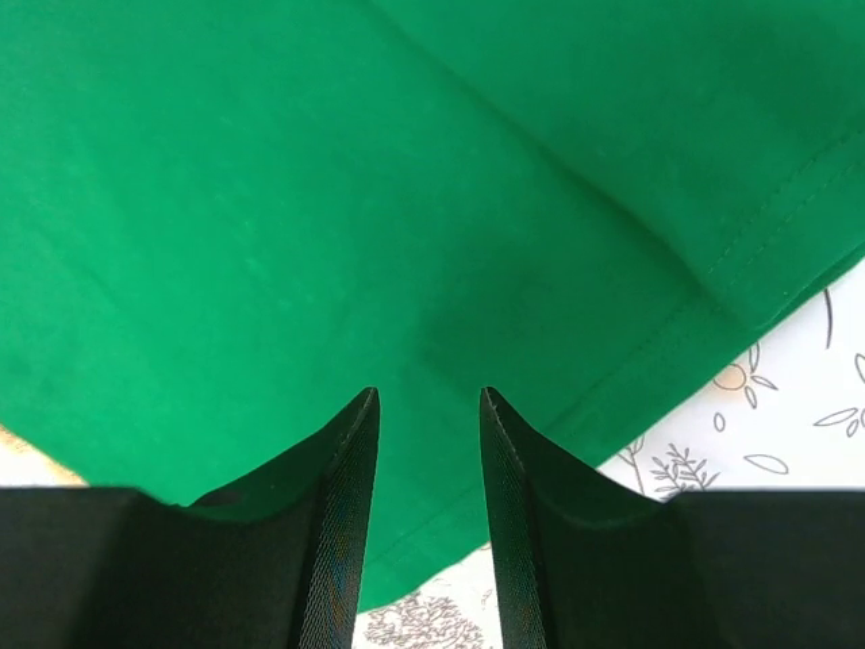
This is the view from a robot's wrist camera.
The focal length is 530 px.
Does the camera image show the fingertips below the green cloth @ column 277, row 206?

Yes.

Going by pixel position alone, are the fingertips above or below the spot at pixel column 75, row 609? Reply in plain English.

The fingertips appear above the spot at pixel column 75, row 609 in the photo.

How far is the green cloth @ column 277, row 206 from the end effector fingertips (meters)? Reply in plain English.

From the fingertips, the distance to the green cloth @ column 277, row 206 comes to 0.078 m.

